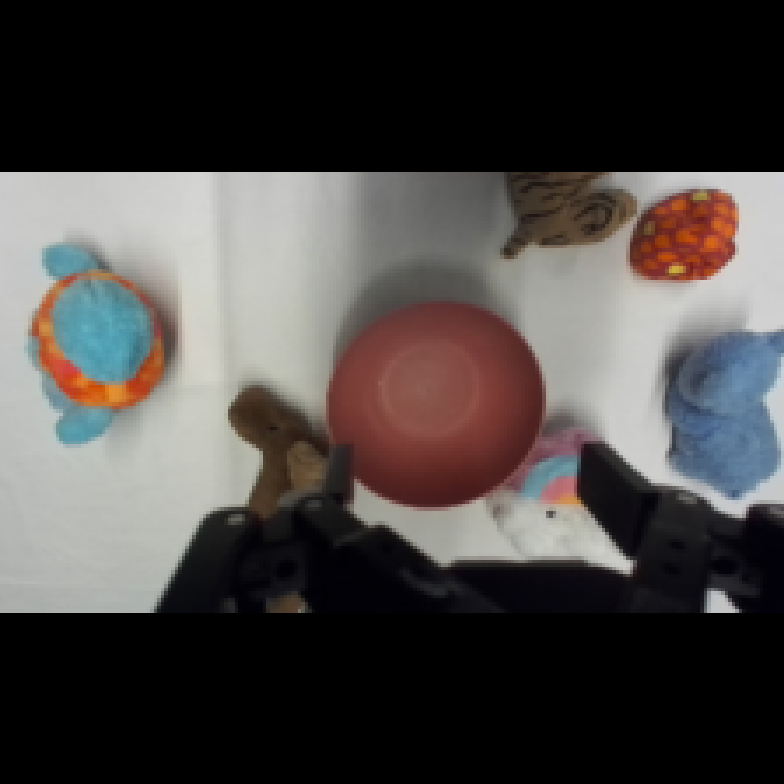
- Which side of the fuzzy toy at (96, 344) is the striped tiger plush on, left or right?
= right
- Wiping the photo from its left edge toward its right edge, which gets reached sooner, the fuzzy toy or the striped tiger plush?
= the fuzzy toy
